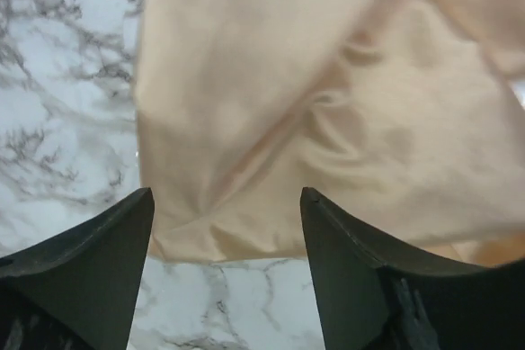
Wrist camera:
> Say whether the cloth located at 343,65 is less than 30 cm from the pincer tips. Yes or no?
yes
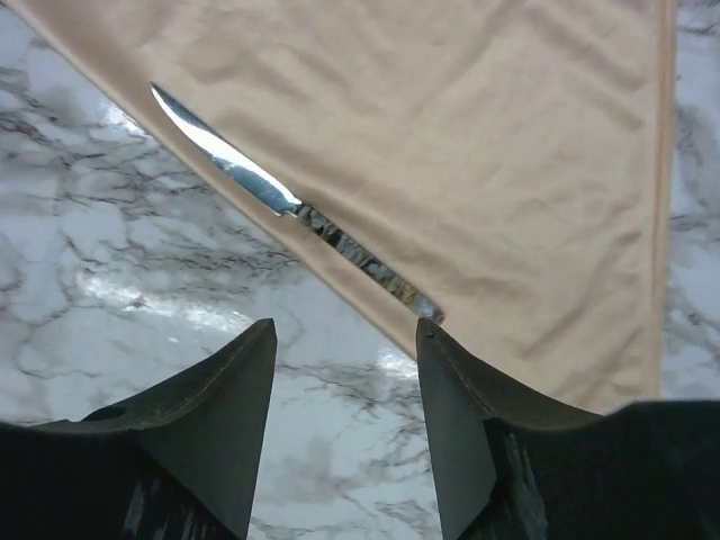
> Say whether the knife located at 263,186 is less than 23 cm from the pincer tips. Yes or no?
yes
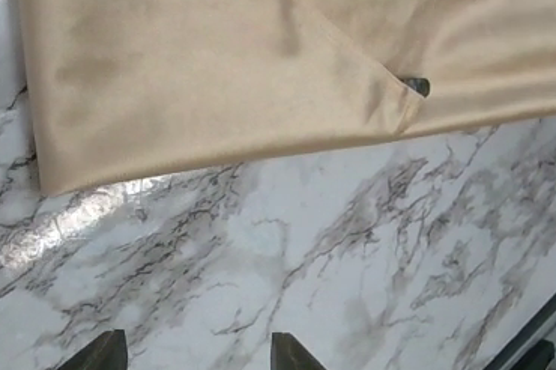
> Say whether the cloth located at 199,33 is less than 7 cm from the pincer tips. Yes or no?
no
